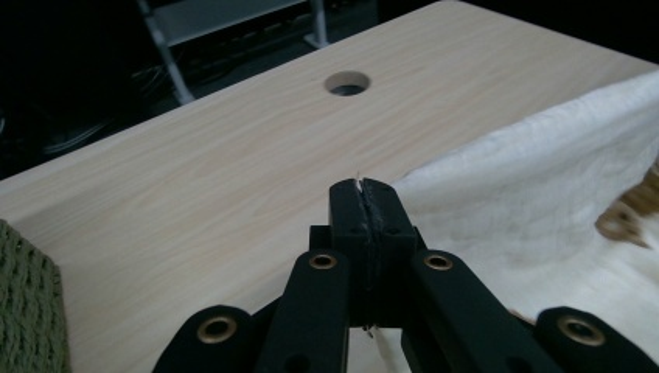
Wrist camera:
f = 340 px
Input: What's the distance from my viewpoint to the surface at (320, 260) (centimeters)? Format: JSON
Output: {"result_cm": 7.4}
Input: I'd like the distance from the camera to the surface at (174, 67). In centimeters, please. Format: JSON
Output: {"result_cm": 142.6}
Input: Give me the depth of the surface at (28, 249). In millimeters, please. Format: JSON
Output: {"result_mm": 204}
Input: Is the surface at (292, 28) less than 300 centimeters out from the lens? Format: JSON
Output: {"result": true}
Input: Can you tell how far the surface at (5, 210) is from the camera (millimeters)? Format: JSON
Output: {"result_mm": 277}
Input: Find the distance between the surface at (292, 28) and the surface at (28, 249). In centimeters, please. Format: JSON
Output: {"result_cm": 202.5}
